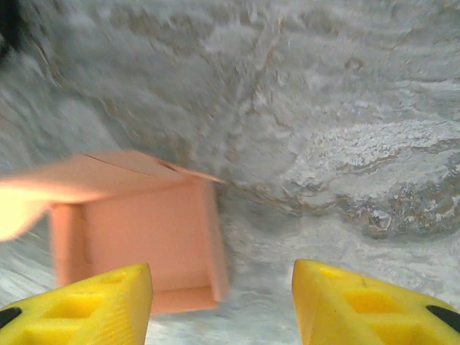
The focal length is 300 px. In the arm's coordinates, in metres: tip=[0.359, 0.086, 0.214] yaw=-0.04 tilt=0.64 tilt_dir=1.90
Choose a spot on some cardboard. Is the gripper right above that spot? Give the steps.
Cardboard: pixel (125, 208)
Where the gripper would land: (273, 231)
Offset right in the image ≈ -0.145 m
Offset up in the image ≈ 0.022 m
Image right, in the arm's axes = (cos(yaw), sin(yaw)) = (cos(-0.04), sin(-0.04)) = (0.999, -0.040)
Image up, in the arm's axes = (-sin(yaw), cos(yaw)) = (0.040, 0.999)
Move = offset right * image right + offset up * image up = -0.145 * (0.999, -0.040) + 0.022 * (0.040, 0.999) = (-0.144, 0.028) m
Goal = tip + move = (0.359, 0.086) + (-0.144, 0.028) = (0.215, 0.114) m
Length of the move = sqrt((-0.144)^2 + 0.028^2) = 0.147 m
Lined up (within 0.02 m)? 0.147 >= 0.02, so no
